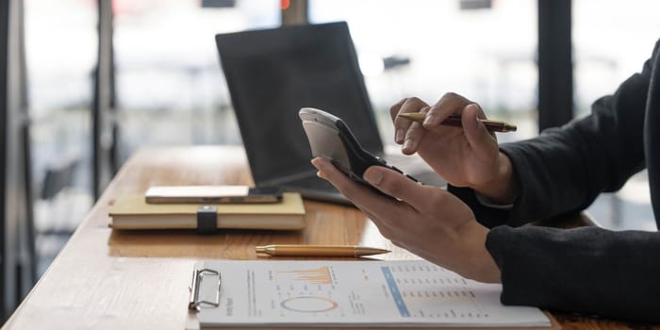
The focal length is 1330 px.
Estimate the true distance between the gold pen on desk at [319, 250] and the metal clipboard clip at [196, 288]. A rough figure will do. Use a full sentence. -> A string stretched from the gold pen on desk at [319, 250] to the metal clipboard clip at [196, 288] would measure 0.2m.
I want to know how far the metal clipboard clip at [196, 288] is from the camera. A rough figure will do. Use a full sentence. -> The range from the camera to the metal clipboard clip at [196, 288] is 1.2m.
Is the gold pen on desk at [319, 250] nearer than 1.7m to the camera or not? -> yep
Depth reading at the spot at [338, 131]? A rough figure will do. Use a full sentence. -> The spot at [338, 131] is at a depth of 1.2m.
